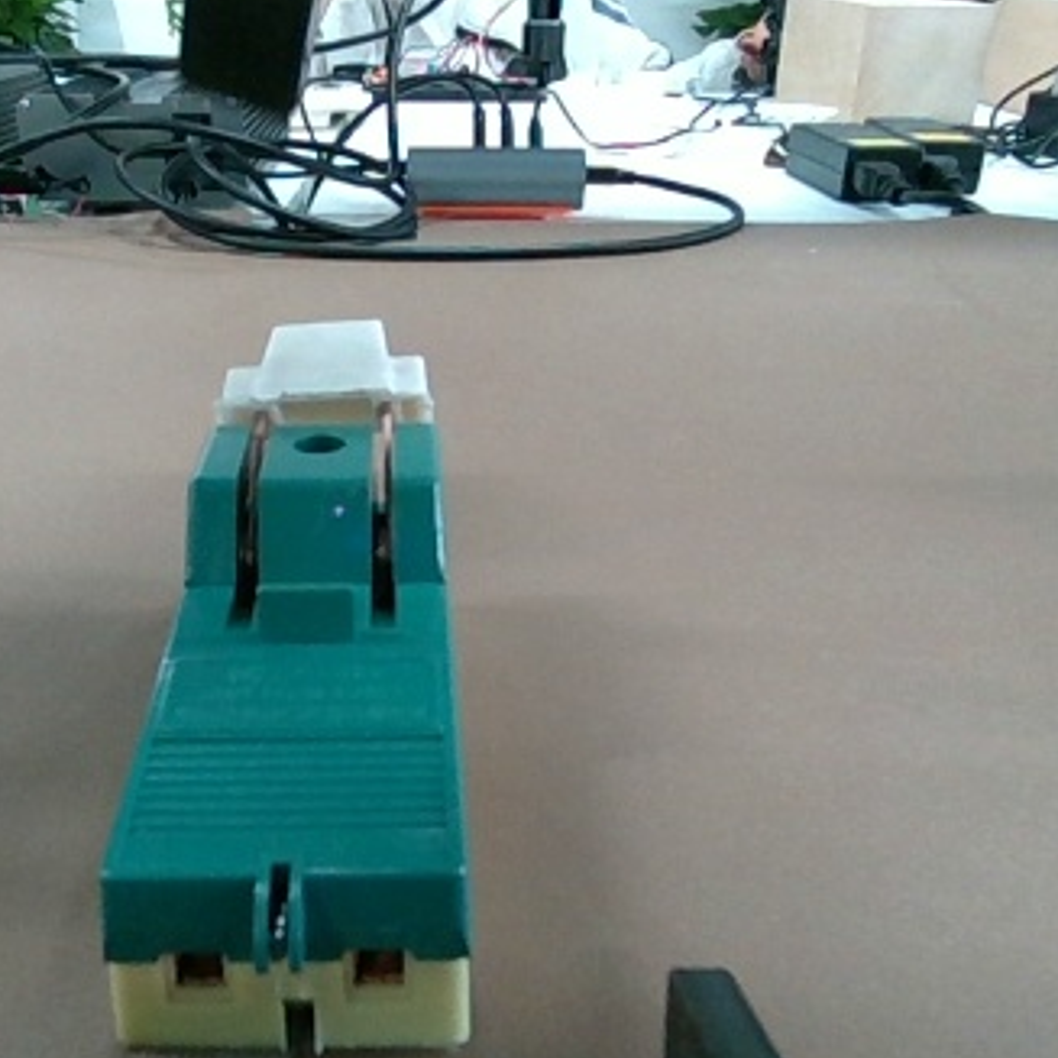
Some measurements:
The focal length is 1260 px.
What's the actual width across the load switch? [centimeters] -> About 4 cm.
